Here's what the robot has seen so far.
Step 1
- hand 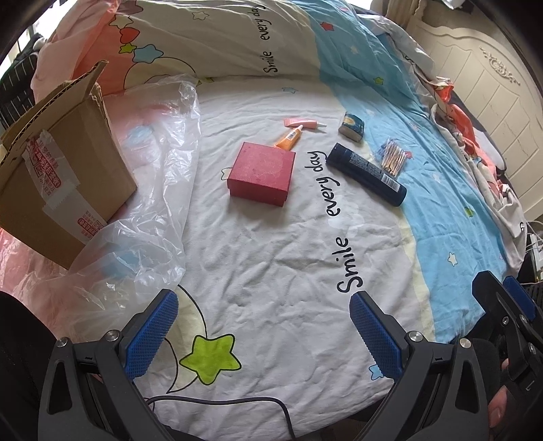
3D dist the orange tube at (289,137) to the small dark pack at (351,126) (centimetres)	13
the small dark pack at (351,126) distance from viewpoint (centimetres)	31
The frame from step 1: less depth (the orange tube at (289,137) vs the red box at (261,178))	red box
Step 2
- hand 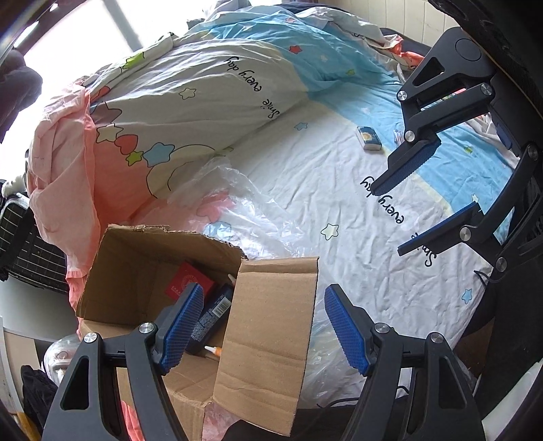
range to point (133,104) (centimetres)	29
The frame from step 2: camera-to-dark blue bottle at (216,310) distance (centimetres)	30
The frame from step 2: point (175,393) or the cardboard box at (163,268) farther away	cardboard box at (163,268)
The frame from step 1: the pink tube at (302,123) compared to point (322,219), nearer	point (322,219)
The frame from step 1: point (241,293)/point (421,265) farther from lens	point (421,265)
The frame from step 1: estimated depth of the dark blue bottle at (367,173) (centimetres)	27
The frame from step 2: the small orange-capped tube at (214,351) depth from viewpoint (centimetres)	28
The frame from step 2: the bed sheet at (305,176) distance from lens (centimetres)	40
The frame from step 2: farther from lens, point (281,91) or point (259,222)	point (281,91)
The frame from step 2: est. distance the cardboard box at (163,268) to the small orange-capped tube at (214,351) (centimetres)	19
